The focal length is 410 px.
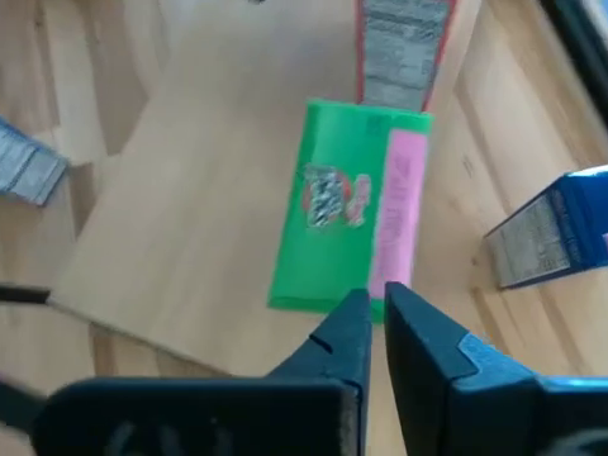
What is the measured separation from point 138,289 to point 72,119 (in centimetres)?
17.9

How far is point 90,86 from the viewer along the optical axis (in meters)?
0.358

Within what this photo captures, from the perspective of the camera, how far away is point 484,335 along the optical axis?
269 mm

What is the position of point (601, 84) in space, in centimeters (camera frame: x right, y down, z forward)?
(22.2, -10.8, 28.8)

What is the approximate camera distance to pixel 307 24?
0.292m

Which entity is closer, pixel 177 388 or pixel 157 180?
pixel 177 388

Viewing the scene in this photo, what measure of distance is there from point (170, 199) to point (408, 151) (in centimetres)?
18.6

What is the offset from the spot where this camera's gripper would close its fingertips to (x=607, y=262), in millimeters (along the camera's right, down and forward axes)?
(104, -4, 50)

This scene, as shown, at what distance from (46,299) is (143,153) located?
0.108 m

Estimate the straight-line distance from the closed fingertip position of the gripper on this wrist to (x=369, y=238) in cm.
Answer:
2.2

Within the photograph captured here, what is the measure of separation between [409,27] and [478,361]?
164 mm

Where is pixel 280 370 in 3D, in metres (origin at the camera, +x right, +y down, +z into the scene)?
(-0.003, 0.021, 0.062)

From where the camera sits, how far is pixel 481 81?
313mm

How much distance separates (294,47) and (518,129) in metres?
0.178

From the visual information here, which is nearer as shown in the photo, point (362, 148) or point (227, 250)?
point (362, 148)

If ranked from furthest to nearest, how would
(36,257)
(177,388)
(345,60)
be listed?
(36,257)
(345,60)
(177,388)

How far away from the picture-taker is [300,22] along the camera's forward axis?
293mm

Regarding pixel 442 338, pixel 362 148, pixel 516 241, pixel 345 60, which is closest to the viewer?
pixel 442 338

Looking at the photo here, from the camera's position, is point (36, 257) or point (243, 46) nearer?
point (243, 46)

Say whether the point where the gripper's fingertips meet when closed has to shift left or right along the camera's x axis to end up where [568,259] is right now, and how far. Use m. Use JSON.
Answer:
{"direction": "right", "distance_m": 0.101}

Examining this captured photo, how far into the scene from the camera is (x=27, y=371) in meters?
0.304

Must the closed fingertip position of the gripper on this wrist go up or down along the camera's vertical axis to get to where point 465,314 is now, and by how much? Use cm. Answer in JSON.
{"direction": "down", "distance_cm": 4.1}

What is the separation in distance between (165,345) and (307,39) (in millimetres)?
222

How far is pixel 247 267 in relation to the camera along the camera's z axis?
255 millimetres

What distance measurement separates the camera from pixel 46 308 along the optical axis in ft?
1.030

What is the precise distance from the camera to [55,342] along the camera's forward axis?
0.307 m

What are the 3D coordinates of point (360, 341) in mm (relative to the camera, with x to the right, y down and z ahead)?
(10, 20, 71)
